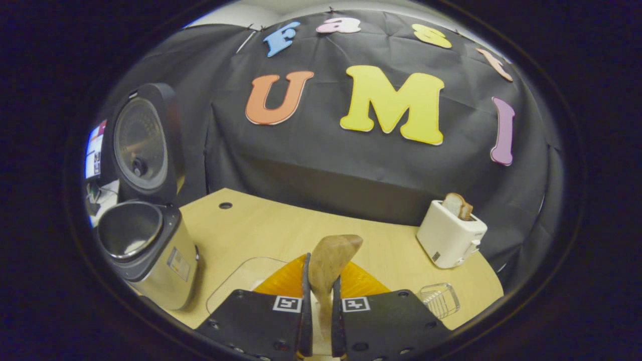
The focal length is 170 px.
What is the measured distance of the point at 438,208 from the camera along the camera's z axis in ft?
1.322

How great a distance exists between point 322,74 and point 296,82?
4.69 inches

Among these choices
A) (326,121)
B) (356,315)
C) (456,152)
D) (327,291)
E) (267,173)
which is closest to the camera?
(356,315)

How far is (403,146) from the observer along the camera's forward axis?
1.524 feet

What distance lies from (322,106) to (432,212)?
0.563 m

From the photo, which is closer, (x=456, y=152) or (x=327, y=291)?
(x=327, y=291)

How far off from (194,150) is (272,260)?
86.4cm

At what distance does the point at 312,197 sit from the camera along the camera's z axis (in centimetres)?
65.7

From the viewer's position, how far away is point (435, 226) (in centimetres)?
39.7

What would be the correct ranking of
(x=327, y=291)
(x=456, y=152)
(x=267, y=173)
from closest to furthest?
(x=327, y=291), (x=456, y=152), (x=267, y=173)

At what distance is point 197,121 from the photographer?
2.177 ft

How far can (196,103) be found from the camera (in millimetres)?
607

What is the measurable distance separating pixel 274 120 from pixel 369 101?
1.282 ft

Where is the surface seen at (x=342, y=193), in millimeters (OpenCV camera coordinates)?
(87, -9, 602)

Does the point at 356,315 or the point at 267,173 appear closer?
the point at 356,315

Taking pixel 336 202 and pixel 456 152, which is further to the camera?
pixel 336 202

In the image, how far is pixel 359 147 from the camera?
523mm

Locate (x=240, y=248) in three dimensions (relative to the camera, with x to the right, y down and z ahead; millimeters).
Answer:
(-185, 142, 341)

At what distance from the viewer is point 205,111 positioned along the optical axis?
0.668m

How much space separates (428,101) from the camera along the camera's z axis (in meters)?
0.368

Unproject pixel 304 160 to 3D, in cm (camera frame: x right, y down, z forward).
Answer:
(-5.2, -15.3, 60.9)

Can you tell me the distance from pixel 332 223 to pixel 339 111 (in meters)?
0.441

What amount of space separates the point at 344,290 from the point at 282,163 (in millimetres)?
623
